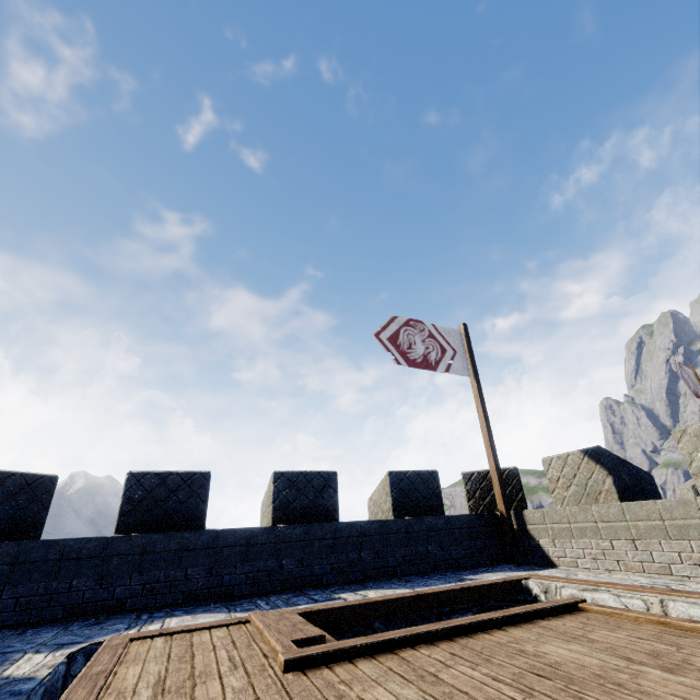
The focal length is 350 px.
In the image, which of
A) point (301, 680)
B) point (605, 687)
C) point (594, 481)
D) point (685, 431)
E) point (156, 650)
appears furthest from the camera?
point (594, 481)

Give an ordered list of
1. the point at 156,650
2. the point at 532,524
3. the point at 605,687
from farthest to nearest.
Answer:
the point at 532,524
the point at 156,650
the point at 605,687

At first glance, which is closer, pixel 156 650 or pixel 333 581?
pixel 156 650

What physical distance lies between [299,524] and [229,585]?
4.63ft

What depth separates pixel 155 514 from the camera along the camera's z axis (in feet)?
19.3

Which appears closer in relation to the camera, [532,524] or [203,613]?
[203,613]

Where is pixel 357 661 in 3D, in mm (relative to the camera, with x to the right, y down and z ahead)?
(56, 2436, 2740)

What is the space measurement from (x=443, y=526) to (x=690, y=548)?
3.89 m

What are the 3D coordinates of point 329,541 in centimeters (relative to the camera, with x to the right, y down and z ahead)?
(-37, 355, 647)

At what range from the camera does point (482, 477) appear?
28.7 ft

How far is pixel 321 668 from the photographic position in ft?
8.65

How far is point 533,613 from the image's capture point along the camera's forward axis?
11.5ft

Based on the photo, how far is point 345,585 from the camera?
245 inches

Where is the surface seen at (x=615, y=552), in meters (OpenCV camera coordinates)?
(4.39, 3.36, 5.79)

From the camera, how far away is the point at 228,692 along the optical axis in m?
2.34

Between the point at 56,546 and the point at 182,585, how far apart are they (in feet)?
6.14

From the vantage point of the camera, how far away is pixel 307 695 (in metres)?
2.23

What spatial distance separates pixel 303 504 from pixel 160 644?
3491 millimetres

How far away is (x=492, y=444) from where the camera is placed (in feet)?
27.0

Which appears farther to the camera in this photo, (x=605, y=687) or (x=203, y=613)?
(x=203, y=613)

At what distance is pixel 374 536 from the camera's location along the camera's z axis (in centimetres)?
682

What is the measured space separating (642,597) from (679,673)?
2.57 m

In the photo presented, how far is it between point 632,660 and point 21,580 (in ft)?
22.8
